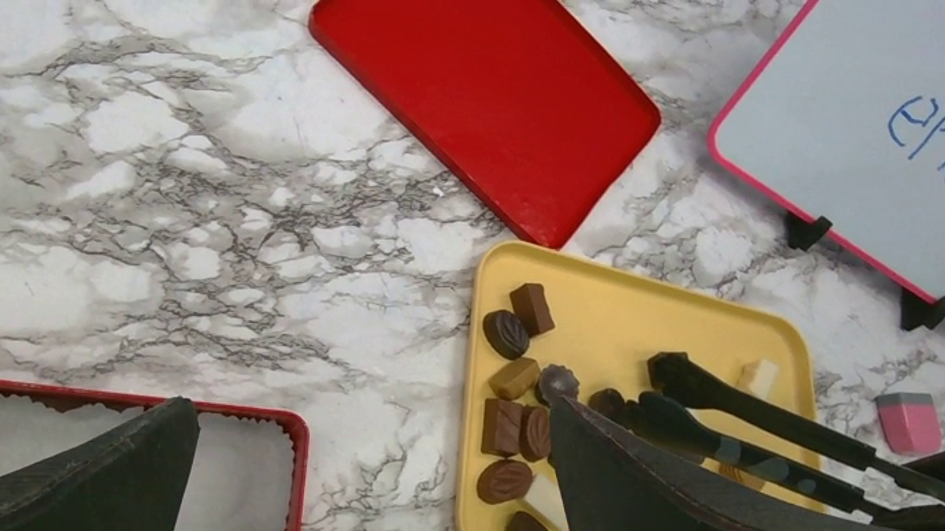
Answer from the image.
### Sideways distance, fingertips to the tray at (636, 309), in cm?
Right by 18.9 centimetres.

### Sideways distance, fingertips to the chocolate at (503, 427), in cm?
Right by 7.3 centimetres.

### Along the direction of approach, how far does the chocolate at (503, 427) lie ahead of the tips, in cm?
11.3 centimetres.

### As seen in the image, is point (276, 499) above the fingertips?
No.

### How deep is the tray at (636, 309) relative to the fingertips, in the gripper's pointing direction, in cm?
22.3 centimetres.

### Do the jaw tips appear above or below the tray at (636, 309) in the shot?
Below.

